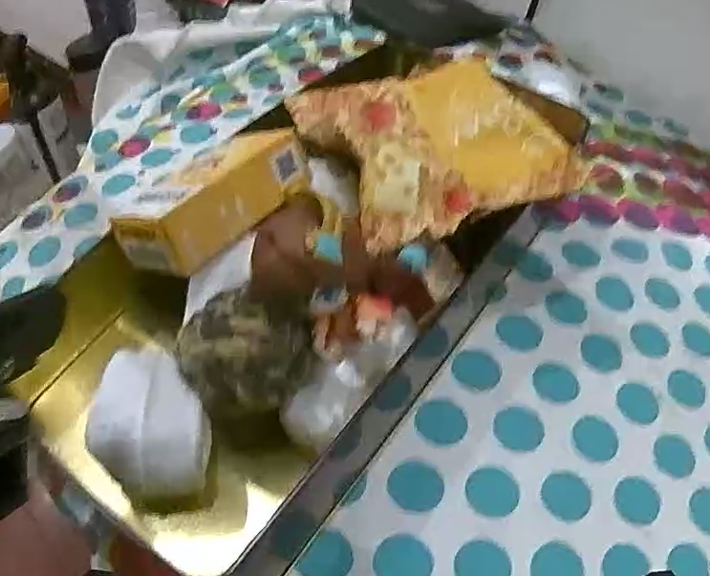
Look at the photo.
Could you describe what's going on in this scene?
A shiny gold-lined container holds a jumble of items, including a yellow carton, a snack-style packet, a camouflage-patterned bundle and a white object. It sits among white coverings printed with colourful dots, and the view is slightly blurry.
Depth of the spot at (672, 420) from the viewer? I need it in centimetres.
25.7 centimetres
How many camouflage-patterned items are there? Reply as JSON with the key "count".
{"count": 1}
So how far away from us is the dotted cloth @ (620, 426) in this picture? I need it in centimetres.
25.6 centimetres
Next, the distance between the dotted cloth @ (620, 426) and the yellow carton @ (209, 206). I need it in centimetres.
21.4 centimetres
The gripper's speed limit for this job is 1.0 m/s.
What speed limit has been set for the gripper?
1.0 m/s
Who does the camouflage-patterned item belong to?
The photo can't tell me who owns it.
